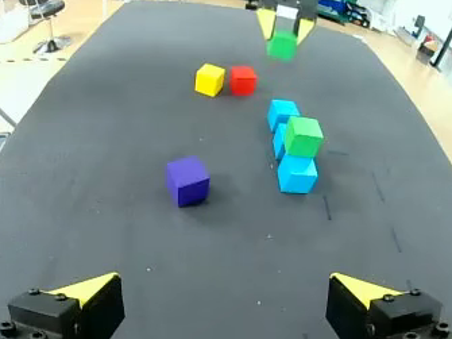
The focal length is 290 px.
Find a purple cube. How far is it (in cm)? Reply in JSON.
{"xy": [186, 173], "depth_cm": 24.8}
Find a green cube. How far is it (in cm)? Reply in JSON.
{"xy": [302, 139], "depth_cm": 26.9}
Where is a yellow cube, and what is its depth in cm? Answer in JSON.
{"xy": [209, 76], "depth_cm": 35.9}
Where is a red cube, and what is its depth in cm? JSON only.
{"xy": [243, 76], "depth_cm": 37.5}
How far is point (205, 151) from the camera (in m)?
0.311
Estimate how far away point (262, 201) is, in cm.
28.1
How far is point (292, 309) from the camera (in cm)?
21.5
